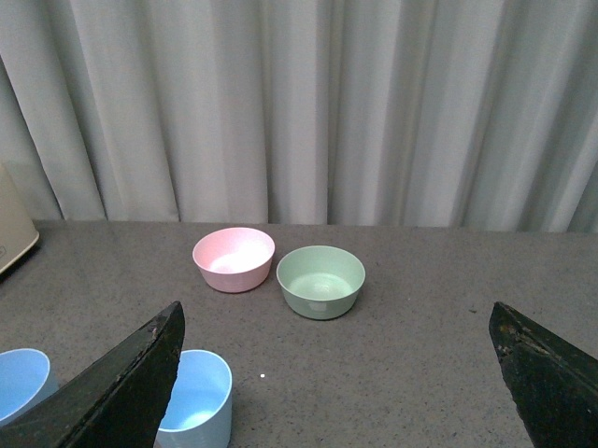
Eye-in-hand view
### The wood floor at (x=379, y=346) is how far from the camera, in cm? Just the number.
no wood floor in view

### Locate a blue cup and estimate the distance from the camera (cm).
(x=197, y=401), 37 centimetres

